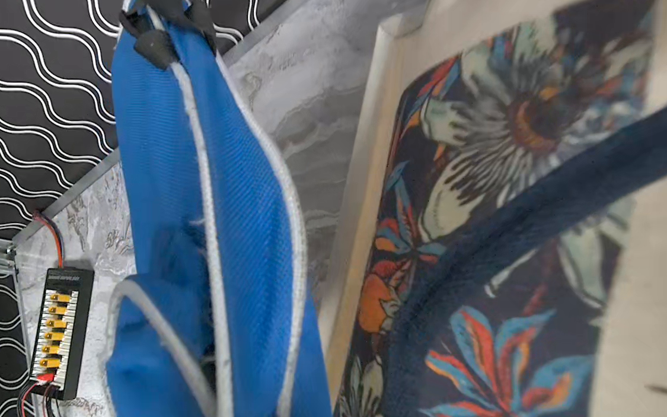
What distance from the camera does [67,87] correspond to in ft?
1.322

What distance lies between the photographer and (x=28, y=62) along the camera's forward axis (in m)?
0.362

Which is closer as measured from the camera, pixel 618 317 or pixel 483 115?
pixel 618 317

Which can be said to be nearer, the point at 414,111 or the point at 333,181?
the point at 414,111

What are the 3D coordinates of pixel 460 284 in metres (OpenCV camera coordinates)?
(0.041, 0.024, 0.145)

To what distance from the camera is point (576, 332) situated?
0.120 meters

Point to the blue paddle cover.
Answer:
[226, 193]

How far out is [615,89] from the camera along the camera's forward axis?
0.413 feet

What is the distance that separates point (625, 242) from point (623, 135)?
0.083ft

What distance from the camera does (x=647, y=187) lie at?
115mm

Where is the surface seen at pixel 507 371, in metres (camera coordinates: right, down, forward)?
(0.050, 0.046, 0.129)

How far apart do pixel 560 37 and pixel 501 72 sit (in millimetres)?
21

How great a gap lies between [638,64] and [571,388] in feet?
0.260

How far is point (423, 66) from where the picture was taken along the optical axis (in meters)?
0.213

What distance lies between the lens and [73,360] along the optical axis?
38.9 cm

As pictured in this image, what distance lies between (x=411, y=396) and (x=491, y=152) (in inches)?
3.36

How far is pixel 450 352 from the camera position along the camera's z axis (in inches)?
5.58

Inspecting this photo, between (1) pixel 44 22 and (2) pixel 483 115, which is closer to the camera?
(2) pixel 483 115
